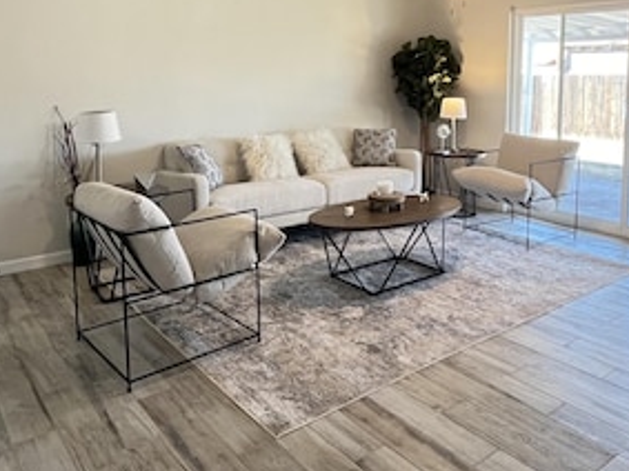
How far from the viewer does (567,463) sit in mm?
2309

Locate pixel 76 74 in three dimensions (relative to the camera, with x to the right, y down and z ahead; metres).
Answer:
(-1.77, -1.25, 4.49)

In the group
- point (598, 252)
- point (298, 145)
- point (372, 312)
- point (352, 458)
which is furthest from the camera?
point (298, 145)

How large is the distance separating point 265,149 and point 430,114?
2.04m

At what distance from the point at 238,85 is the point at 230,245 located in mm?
2481

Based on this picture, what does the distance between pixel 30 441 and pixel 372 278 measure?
2296 millimetres

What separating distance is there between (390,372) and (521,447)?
30.1 inches

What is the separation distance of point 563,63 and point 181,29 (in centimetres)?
357

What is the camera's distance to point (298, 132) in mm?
5655

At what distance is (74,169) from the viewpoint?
4621 millimetres

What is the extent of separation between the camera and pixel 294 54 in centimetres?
558

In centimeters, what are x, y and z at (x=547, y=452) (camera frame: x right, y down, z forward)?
(92, 82, 238)

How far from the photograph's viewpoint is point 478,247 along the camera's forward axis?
4.89m

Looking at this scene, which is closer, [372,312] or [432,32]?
[372,312]

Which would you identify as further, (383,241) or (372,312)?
(383,241)

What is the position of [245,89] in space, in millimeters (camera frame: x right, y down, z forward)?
(-617, -1379, 5374)

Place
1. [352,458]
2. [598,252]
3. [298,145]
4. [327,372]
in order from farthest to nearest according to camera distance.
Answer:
1. [298,145]
2. [598,252]
3. [327,372]
4. [352,458]

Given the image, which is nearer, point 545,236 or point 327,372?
point 327,372

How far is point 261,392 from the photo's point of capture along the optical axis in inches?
114

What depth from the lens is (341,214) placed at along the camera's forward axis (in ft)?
13.5

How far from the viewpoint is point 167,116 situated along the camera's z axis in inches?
197

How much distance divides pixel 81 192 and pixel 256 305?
1.20 metres

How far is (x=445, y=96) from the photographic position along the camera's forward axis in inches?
243
